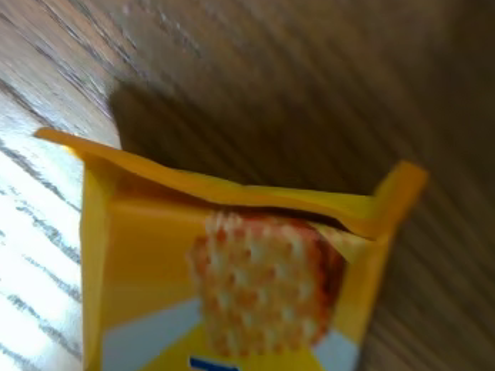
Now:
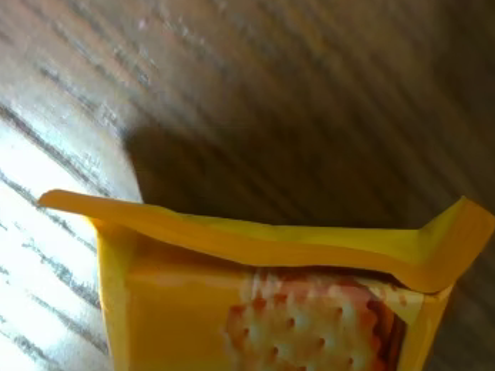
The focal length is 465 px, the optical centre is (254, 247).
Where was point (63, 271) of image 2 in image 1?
[53, 233]
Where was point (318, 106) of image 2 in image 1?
[281, 85]
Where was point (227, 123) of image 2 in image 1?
[201, 99]
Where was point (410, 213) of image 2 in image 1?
[364, 183]
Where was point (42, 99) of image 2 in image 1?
[36, 75]
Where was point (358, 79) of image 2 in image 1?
[316, 62]
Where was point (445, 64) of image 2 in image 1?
[392, 50]
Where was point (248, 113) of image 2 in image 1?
[220, 91]
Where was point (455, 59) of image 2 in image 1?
[400, 45]
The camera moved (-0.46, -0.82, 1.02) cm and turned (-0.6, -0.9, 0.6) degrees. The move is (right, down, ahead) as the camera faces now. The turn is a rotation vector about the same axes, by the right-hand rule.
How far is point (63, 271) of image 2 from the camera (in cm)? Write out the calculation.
In image 1: (53, 233)
Lens distortion: small
Without the rotation = (53, 233) rotated by (0.6, 0.9, -0.6) degrees = (61, 230)
Shift in y = 230 - 271 = -41 px
Pixels from centre = 230 - 247 = -17 px
Depth = (focal length * move down - pixels from centre * move ahead) / shift = (465 * (-0.82) - (-17) * 1.02) / (-41) = (-381.3 - (-17.34)) / (-41) = -363.96 / (-41) = 8.9 cm
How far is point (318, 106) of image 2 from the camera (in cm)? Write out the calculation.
In image 1: (281, 85)
Lens distortion: small
Without the rotation = (281, 85) rotated by (0.6, 0.9, -0.6) degrees = (287, 79)
Shift in x = 287 - 318 = -31 px
Pixels from centre = 287 - 254 = 33 px
Depth = (focal length * move right - pixels from centre * move ahead) / shift = (465 * (-0.46) - 33 * 1.02) / (-31) = (-213.9 - 33.66) / (-31) = -247.56 / (-31) = 8.0 cm
